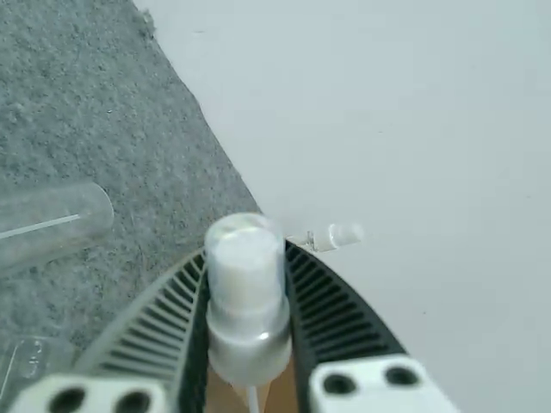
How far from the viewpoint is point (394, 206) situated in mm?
505

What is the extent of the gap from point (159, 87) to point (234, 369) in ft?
1.269

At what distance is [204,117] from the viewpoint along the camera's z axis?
1.647 ft

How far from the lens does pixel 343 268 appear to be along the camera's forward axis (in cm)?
55.5

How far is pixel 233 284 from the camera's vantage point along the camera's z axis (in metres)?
0.106

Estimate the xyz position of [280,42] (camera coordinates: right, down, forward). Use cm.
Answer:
(0.5, -19.2, 45.1)

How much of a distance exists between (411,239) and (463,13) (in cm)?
27.0

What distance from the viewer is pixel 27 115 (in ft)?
0.883

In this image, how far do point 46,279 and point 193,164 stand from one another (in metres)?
0.225

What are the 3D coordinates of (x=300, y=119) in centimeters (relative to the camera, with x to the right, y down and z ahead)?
(3.1, -11.1, 48.2)

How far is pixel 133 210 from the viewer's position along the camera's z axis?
321 millimetres

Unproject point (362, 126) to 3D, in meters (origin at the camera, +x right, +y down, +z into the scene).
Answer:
(0.105, -0.100, 0.471)

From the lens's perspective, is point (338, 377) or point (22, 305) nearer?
point (338, 377)

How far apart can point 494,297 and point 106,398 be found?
573 mm

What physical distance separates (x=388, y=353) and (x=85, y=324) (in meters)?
0.219

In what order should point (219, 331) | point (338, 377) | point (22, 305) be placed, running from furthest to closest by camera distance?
1. point (22, 305)
2. point (219, 331)
3. point (338, 377)

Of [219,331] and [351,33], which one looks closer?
[219,331]

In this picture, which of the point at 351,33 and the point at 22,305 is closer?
the point at 22,305

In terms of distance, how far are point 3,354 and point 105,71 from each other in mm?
262

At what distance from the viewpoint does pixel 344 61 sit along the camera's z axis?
1.464ft

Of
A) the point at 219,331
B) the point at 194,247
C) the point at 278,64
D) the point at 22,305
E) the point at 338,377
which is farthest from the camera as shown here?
the point at 278,64

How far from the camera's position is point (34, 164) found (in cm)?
25.8

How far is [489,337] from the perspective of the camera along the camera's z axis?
0.558 m
